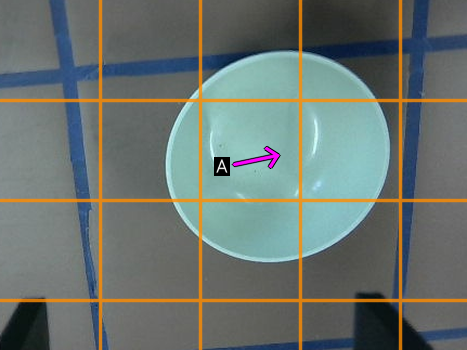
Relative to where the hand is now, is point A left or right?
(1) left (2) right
(2)
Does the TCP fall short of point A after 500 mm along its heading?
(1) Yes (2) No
(2)
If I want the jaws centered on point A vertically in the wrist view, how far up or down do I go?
up by 14 mm
